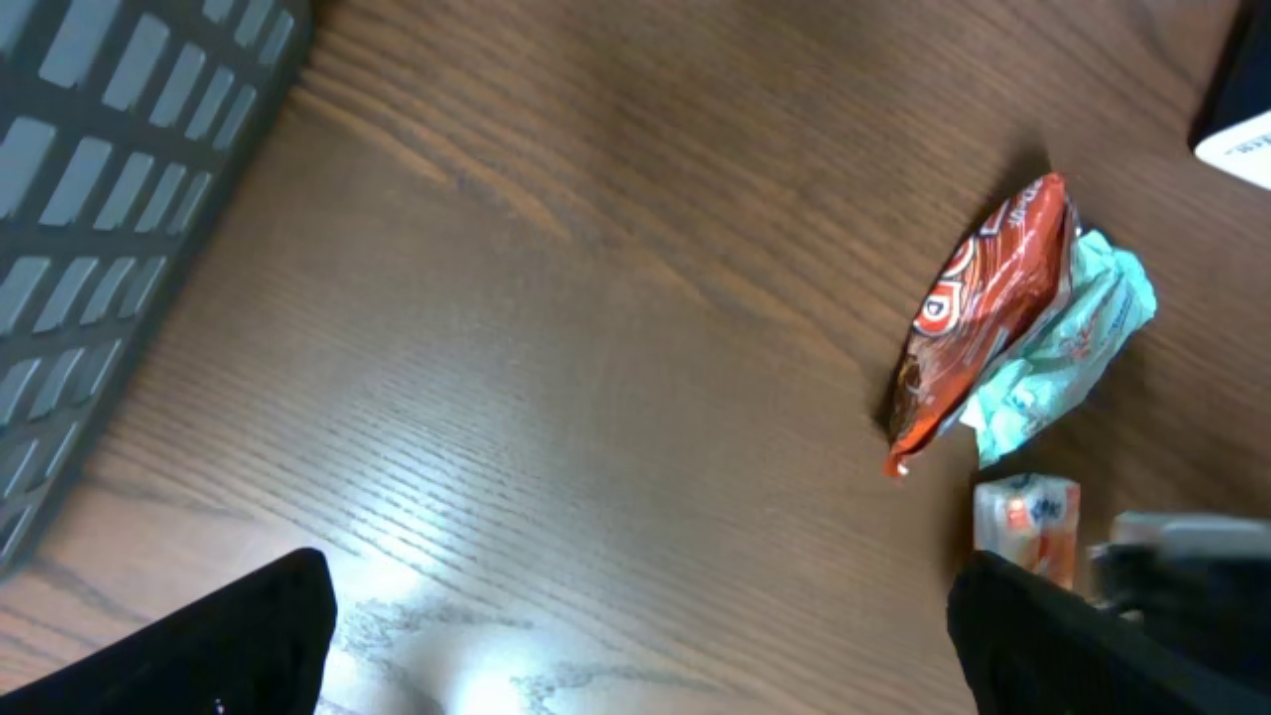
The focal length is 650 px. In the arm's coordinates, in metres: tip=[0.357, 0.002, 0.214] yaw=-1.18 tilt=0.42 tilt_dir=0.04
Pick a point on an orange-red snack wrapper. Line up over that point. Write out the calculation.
Orange-red snack wrapper: pixel (999, 290)
Going straight down, the gripper lands at: (568, 398)
Gap right in the picture ≈ 0.206 m
Gap up in the picture ≈ 0.055 m
Picture right, in the arm's axes = (cos(yaw), sin(yaw)) = (cos(-1.18), sin(-1.18)) = (0.381, -0.925)
Picture up, in the arm's axes = (-sin(yaw), cos(yaw)) = (0.925, 0.381)
Move = gap right * picture right + gap up * picture up = 0.206 * (0.381, -0.925) + 0.055 * (0.925, 0.381) = (0.129, -0.170) m
Goal = tip + move = (0.357, 0.002) + (0.129, -0.170) = (0.486, -0.168) m
Length of the move = sqrt(0.129^2 + (-0.170)^2) = 0.213 m
Lined up already (within 0.02 m)? 0.213 >= 0.02, so no
